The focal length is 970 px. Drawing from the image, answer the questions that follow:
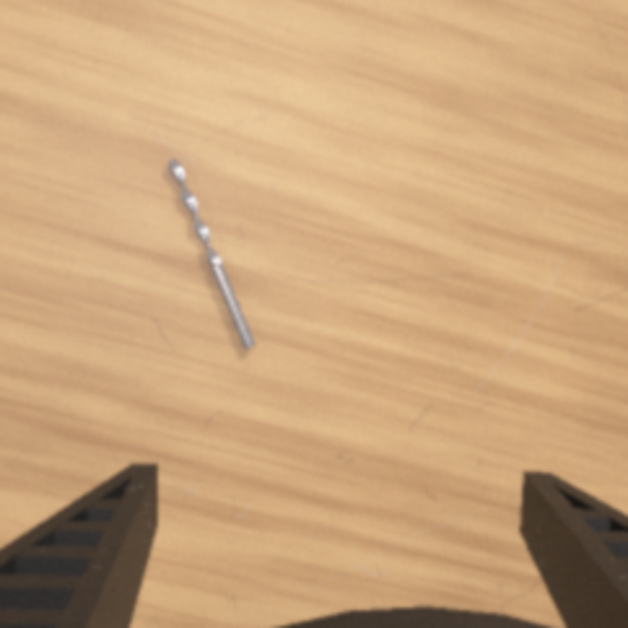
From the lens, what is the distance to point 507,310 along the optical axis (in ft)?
0.941

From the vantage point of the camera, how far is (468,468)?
293 mm

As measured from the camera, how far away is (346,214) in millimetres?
275

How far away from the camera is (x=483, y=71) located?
27.4cm

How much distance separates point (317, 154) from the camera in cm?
27.1

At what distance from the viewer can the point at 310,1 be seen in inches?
10.37

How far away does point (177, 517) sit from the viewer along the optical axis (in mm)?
283

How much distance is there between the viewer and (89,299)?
0.880 ft
